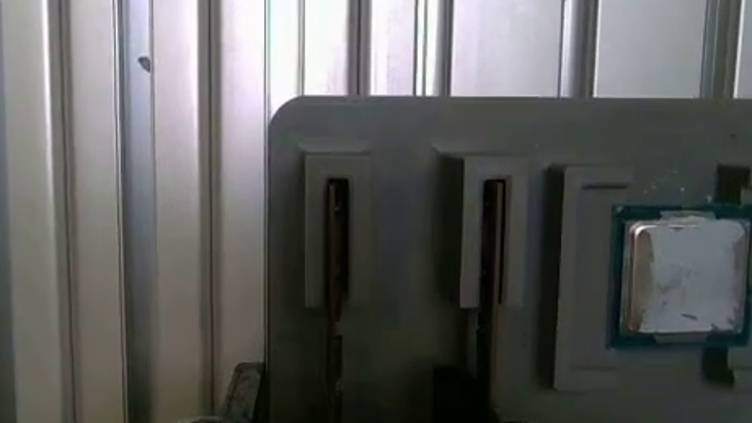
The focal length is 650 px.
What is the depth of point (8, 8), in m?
0.17
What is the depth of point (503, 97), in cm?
17.2
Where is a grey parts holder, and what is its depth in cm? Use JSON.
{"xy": [421, 159], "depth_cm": 16.5}
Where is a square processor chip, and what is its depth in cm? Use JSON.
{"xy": [679, 257], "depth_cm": 15.9}
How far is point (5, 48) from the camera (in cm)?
17.0
